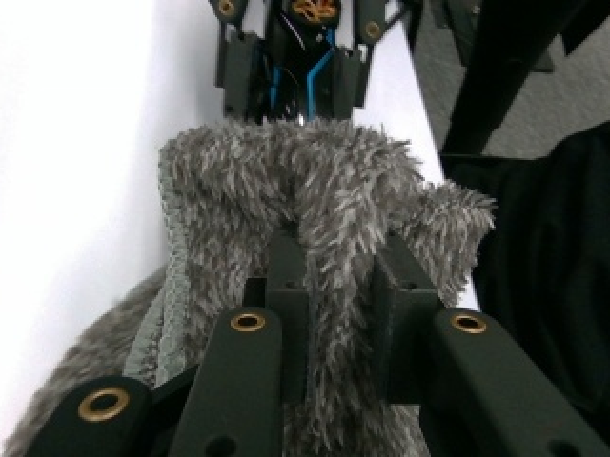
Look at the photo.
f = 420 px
Q1. Which of the two, point (174, 71) or point (42, 377), is further from the camera?
A1. point (174, 71)

Q2. Is point (88, 315) nearer to the point the photo was taken from than point (544, 25)? (yes/no)
A2. yes

Q3. Please determine whether point (119, 132) is closer to the camera than point (366, 261). (yes/no)
A3. no

